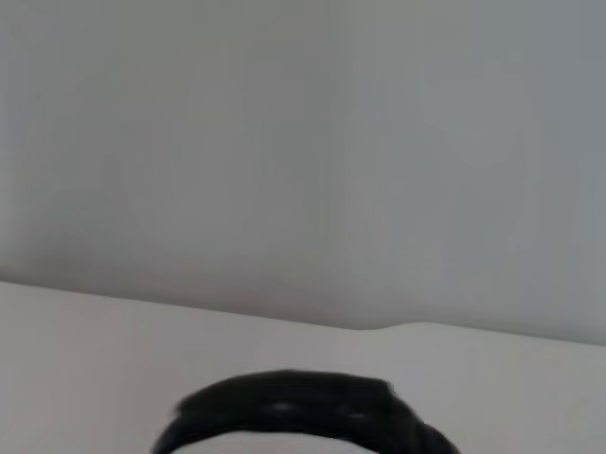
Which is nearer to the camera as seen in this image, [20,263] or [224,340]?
[224,340]

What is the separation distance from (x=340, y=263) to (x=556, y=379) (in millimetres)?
177

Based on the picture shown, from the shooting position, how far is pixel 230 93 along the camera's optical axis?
41.6cm

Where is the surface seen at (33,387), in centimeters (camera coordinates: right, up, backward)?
(-17.9, -10.3, -37.6)

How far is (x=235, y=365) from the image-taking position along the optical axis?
0.408 m

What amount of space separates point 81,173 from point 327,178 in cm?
20.1

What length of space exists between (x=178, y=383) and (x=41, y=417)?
0.275 feet

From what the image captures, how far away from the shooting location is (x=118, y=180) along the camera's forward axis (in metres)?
0.465

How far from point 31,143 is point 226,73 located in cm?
17.7

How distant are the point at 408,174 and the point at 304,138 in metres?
0.081

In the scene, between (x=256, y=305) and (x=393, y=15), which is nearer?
(x=393, y=15)

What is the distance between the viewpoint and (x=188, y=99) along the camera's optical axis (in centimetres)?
42.4

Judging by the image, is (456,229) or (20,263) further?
(20,263)

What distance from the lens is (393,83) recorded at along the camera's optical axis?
0.392 meters

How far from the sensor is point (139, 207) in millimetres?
473

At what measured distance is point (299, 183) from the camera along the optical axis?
439 millimetres

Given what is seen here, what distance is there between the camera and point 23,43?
0.427 metres

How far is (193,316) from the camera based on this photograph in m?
0.460

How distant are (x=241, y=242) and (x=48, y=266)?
0.602 ft

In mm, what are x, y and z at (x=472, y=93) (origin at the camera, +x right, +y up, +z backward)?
(108, 90, -385)

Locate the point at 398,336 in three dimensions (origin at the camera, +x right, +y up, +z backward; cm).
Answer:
(7.0, -8.5, -45.1)
